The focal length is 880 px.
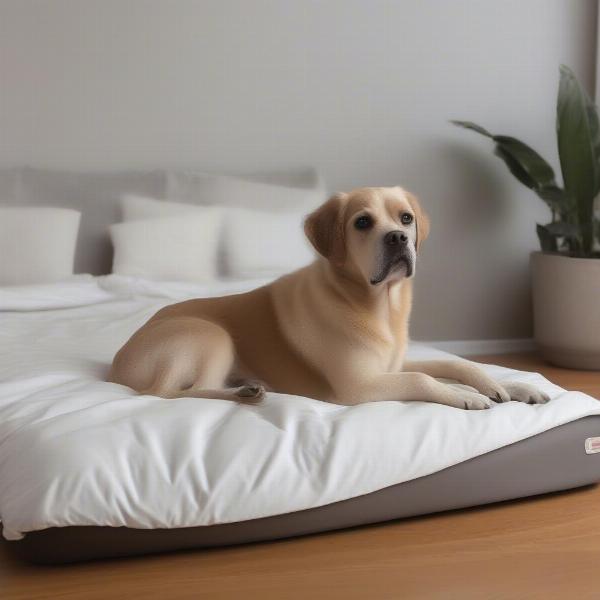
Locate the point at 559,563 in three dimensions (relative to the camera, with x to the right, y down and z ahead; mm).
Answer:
(512, 520, 1732)

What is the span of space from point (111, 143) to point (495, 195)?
1.87 metres

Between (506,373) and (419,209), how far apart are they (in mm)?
572

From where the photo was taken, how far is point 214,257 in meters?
3.53

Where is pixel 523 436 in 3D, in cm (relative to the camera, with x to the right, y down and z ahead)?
(51, 31, 199)

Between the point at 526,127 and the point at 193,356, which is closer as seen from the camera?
the point at 193,356

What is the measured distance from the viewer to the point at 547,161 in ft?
14.6

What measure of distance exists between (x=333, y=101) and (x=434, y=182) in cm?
64

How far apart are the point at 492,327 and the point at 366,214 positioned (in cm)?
245

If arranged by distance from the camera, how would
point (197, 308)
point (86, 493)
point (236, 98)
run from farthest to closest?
point (236, 98)
point (197, 308)
point (86, 493)

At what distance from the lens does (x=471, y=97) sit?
13.8ft

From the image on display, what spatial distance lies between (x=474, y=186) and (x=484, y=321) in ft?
2.21

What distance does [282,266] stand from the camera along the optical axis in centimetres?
362

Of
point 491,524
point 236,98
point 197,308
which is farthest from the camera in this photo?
point 236,98

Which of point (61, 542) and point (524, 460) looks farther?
point (524, 460)

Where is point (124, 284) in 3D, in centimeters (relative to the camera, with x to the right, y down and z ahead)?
(-68, -6, 340)

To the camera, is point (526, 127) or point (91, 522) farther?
point (526, 127)

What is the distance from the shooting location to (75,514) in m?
1.60

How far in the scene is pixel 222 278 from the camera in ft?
11.7

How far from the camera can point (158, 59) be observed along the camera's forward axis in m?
3.70

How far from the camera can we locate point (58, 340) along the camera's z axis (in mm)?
2760

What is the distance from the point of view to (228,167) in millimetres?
3830

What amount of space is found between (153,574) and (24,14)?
2594 mm
